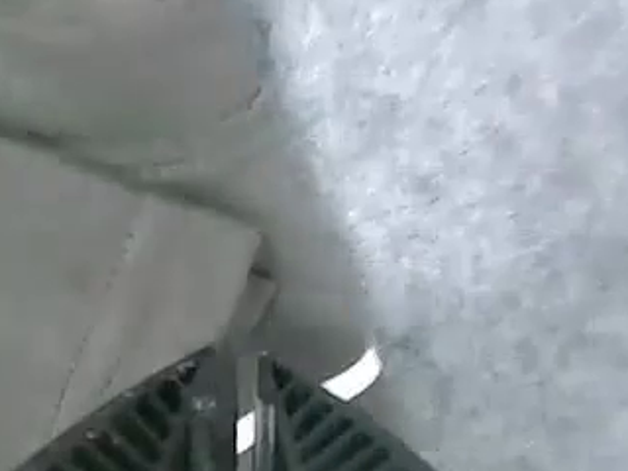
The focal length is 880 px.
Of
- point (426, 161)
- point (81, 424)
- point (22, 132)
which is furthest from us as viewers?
point (426, 161)

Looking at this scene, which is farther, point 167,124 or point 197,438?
point 167,124

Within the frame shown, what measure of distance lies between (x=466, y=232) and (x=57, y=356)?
7.3 centimetres

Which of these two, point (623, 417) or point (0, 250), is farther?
point (623, 417)

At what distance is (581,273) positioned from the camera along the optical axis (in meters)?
0.167

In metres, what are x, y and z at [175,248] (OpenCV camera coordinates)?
(-0.022, 0.002, 0.139)

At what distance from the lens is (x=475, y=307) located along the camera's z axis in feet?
0.536

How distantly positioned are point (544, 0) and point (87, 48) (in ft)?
0.255

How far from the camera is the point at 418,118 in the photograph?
153 mm

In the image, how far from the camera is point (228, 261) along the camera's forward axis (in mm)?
141

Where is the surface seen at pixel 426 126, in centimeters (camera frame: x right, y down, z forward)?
(2.0, -1.9, 15.3)

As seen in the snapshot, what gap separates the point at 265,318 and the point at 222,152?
30 millimetres

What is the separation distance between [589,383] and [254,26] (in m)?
0.094

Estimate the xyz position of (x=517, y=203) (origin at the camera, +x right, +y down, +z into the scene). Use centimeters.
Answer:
(3.7, -0.6, 16.1)

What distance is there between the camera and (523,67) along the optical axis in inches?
6.11

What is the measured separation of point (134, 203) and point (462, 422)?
0.248 ft

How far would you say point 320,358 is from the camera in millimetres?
158

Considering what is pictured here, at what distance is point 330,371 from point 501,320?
34 millimetres

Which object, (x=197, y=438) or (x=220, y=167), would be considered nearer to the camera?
(x=197, y=438)

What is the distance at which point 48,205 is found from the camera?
13.5 centimetres

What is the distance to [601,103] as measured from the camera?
160 mm

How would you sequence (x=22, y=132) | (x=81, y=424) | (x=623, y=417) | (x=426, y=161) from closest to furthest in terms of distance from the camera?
(x=81, y=424), (x=22, y=132), (x=426, y=161), (x=623, y=417)

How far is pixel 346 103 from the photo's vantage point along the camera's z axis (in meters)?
0.149
